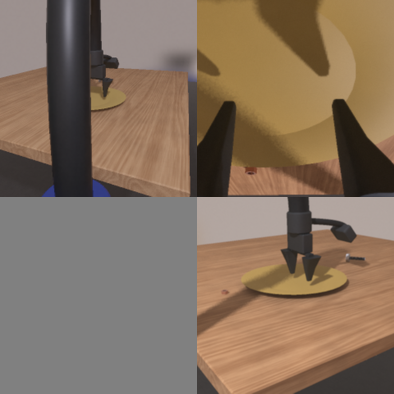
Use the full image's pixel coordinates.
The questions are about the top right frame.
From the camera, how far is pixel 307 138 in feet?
0.661

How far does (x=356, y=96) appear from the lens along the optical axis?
0.157 meters

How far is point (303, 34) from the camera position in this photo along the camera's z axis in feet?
0.369

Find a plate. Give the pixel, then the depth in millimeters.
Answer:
[245,12], 101 millimeters

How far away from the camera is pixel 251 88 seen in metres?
0.148

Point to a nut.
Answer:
(250, 170)

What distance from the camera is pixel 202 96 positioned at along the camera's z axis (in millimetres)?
153

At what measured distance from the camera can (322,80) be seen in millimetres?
143

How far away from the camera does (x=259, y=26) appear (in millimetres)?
107
